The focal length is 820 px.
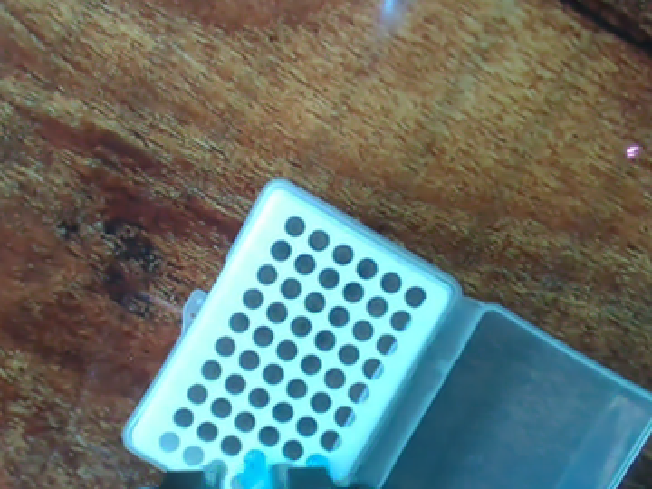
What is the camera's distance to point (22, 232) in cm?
35.8

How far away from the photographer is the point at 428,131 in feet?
1.207

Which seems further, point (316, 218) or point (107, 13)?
point (107, 13)

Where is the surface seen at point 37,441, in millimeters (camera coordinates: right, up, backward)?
(-130, -89, -361)

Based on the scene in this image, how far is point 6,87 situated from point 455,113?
7.88 inches

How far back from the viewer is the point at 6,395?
0.359 metres

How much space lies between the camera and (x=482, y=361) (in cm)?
36.0

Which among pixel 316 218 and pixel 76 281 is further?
pixel 76 281

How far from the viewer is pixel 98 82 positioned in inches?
14.15

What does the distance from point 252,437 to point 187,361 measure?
38 millimetres

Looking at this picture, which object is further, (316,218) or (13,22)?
(13,22)

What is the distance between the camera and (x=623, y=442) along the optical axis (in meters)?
0.358

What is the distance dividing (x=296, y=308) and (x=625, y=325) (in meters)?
0.158

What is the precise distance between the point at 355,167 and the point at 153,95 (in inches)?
3.78

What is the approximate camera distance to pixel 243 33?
0.363 metres

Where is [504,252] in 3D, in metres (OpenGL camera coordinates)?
(0.079, -0.004, -0.371)

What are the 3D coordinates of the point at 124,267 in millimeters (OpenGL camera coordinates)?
(-91, -10, -361)

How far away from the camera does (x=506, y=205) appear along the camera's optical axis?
37.1 cm

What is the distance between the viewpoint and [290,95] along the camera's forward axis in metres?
0.364

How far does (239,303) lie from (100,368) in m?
0.093

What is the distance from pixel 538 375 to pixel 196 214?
165 millimetres
